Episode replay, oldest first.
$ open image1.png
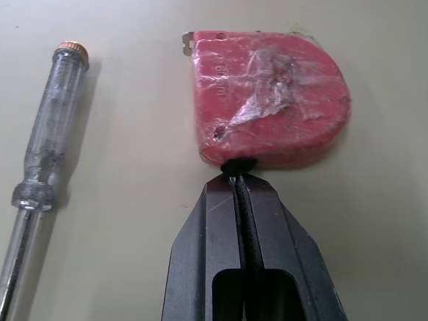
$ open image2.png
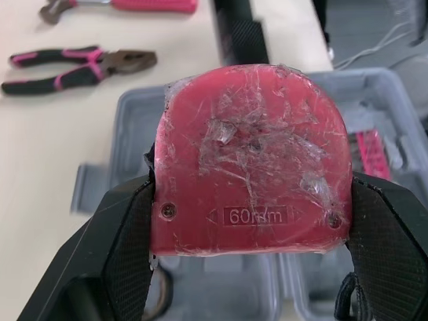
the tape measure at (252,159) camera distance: 8.9 cm
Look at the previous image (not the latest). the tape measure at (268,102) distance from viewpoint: 9.9 cm
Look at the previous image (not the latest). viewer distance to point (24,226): 8.6 cm
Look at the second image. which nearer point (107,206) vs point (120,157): point (107,206)
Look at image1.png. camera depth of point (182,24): 13.5 cm
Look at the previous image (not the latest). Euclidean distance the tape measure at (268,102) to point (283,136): 1.4 cm
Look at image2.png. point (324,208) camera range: 8.6 cm
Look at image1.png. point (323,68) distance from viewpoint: 10.8 cm
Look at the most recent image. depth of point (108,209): 7.8 cm
